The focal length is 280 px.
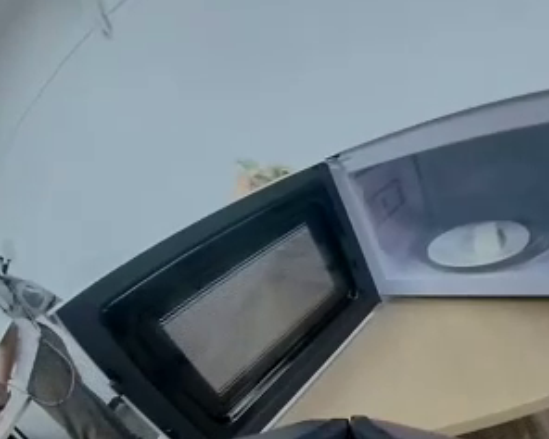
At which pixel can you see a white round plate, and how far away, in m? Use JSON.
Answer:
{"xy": [481, 245], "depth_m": 0.315}

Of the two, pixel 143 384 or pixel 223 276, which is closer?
pixel 143 384

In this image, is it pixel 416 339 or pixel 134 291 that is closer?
pixel 134 291

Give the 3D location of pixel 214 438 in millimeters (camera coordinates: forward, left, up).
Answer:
(243, 76, -221)

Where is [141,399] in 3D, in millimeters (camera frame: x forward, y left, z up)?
(224, 131, -155)

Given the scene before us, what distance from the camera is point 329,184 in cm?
37.6

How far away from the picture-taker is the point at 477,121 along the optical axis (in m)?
0.232

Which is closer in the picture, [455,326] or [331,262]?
[455,326]

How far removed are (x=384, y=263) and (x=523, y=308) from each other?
0.693 feet

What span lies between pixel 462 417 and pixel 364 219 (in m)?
0.285

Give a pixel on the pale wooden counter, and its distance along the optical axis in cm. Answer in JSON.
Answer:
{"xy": [497, 360], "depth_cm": 20.3}

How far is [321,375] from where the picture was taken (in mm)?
323

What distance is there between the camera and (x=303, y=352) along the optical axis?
0.323m

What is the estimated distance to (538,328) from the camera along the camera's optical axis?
203mm

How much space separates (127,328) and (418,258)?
1.307 ft

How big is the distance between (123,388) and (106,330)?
54mm

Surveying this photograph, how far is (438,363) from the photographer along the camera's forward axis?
245mm

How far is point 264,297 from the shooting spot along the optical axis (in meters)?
0.320

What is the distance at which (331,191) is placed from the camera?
1.239 ft
